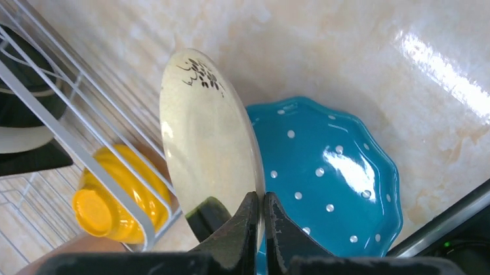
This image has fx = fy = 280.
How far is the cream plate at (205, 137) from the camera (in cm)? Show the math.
Real size ≈ 10.9 cm
Edge pixels: (185, 48), (225, 206)
Size in the image = √((225 - 185)² + (206 - 48)²) = 163 px
Distance from the camera = focal length × real size / size in the image = 280 × 10.9 / 163 = 18.7 cm
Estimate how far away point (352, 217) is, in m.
0.271
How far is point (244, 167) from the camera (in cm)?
17.1
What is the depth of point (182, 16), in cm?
29.0
